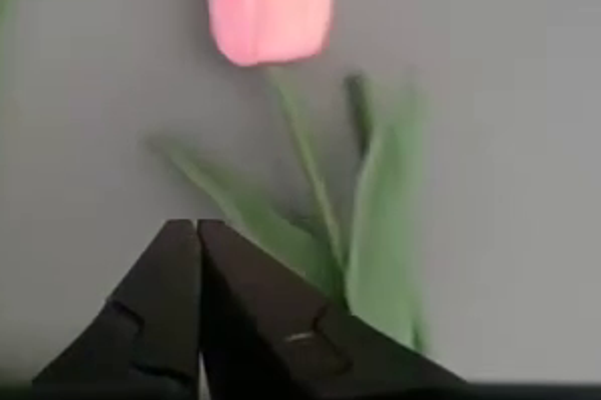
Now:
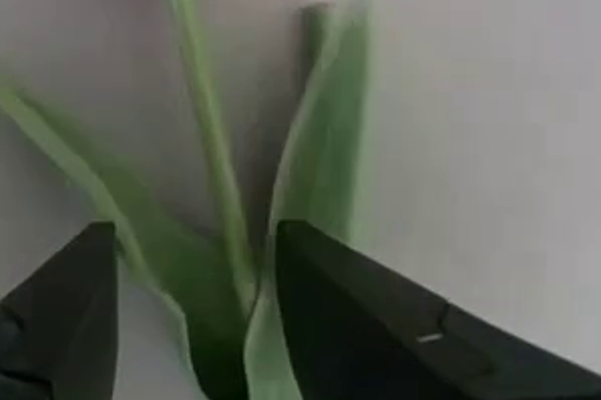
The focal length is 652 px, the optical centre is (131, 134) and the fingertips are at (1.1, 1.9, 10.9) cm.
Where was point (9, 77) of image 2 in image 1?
[180, 142]
